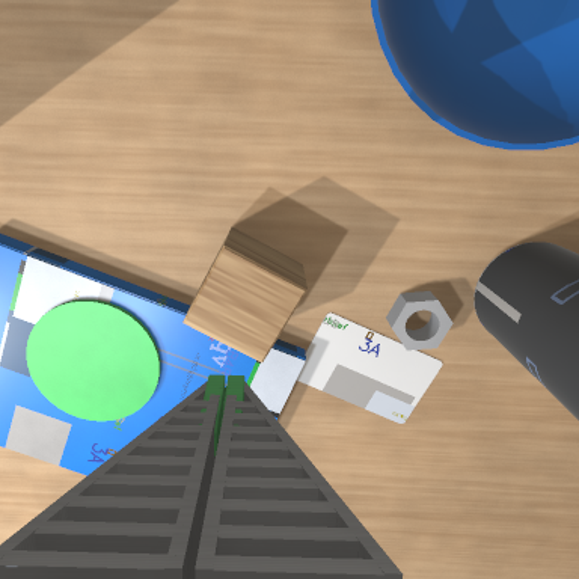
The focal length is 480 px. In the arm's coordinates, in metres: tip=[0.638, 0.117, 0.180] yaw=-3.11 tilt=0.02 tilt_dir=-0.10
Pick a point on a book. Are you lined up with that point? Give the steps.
Book: at (11, 392)
Going straight down, the gripper lands at: (248, 268)
Offset right in the image ≈ -0.161 m
Offset up in the image ≈ -0.100 m
Image right, in the arm's axes = (cos(yaw), sin(yaw)) = (cos(-3.11), sin(-3.11)) = (-1.000, -0.032)
Image up, in the arm's axes = (-sin(yaw), cos(yaw)) = (0.032, -1.000)
Move = offset right * image right + offset up * image up = -0.161 * (-1.000, -0.032) + (-0.100) * (0.032, -1.000) = (0.158, 0.105) m
Goal = tip + move = (0.638, 0.117) + (0.158, 0.105) = (0.796, 0.222) m
Distance to move = sqrt(0.158^2 + 0.105^2) = 0.190 m
Lined up (within 0.02 m)? 0.190 >= 0.02, so no
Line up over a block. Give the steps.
Block: at (248, 296)
Going straight down, the gripper lands at: (248, 268)
Offset right in the image ≈ 0.000 m
Offset up in the image ≈ -0.015 m
Image right, in the arm's axes = (cos(yaw), sin(yaw)) = (cos(-3.11), sin(-3.11)) = (-1.000, -0.032)
Image up, in the arm's axes = (-sin(yaw), cos(yaw)) = (0.032, -1.000)
Move = offset right * image right + offset up * image up = 0.000 * (-1.000, -0.032) + (-0.015) * (0.032, -1.000) = (0.000, 0.015) m
Goal = tip + move = (0.638, 0.117) + (0.000, 0.015) = (0.638, 0.132) m
Distance to move = sqrt(0.000^2 + 0.015^2) = 0.015 m
Lined up before the move (within 0.02 m)? 0.015 < 0.02, so yes
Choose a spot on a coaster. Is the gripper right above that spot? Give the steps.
Coaster: at (94, 359)
Going straight down, the gripper lands at: (248, 268)
Offset right in the image ≈ -0.100 m
Offset up in the image ≈ -0.072 m
Image right, in the arm's axes = (cos(yaw), sin(yaw)) = (cos(-3.11), sin(-3.11)) = (-1.000, -0.032)
Image up, in the arm's axes = (-sin(yaw), cos(yaw)) = (0.032, -1.000)
Move = offset right * image right + offset up * image up = -0.100 * (-1.000, -0.032) + (-0.072) * (0.032, -1.000) = (0.098, 0.075) m
Goal = tip + move = (0.638, 0.117) + (0.098, 0.075) = (0.736, 0.192) m
Distance to move = sqrt(0.098^2 + 0.075^2) = 0.123 m
Lined up (within 0.02 m)? 0.123 >= 0.02, so no
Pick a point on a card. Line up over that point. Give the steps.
Card: at (367, 368)
Going straight down, the gripper lands at: (248, 268)
Offset right in the image ≈ 0.077 m
Offset up in the image ≈ -0.083 m
Image right, in the arm's axes = (cos(yaw), sin(yaw)) = (cos(-3.11), sin(-3.11)) = (-1.000, -0.032)
Image up, in the arm's axes = (-sin(yaw), cos(yaw)) = (0.032, -1.000)
Move = offset right * image right + offset up * image up = 0.077 * (-1.000, -0.032) + (-0.083) * (0.032, -1.000) = (-0.080, 0.081) m
Goal = tip + move = (0.638, 0.117) + (-0.080, 0.081) = (0.558, 0.198) m
Distance to move = sqrt((-0.080)^2 + 0.081^2) = 0.114 m
Lined up before the move (within 0.02 m)? 0.114 >= 0.02, so no
